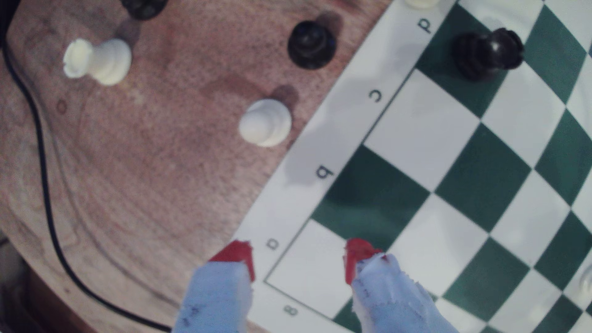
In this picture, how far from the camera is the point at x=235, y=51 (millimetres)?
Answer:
Looks like 144 mm.
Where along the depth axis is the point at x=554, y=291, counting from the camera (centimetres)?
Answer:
15.9 cm.
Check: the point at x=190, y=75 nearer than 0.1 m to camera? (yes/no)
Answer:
no
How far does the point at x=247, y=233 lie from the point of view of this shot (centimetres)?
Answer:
About 15.9 cm from the camera.
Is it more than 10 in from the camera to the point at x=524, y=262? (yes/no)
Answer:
no
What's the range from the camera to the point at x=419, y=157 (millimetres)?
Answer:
Maybe 149 mm.
